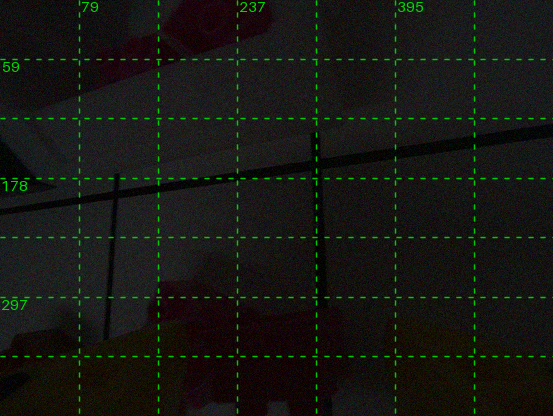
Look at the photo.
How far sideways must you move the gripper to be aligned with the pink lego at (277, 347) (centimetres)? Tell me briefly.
Looks like 0.2 cm to the left.

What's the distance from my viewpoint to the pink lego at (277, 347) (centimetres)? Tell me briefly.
The pink lego at (277, 347) sits about 8.7 cm away.

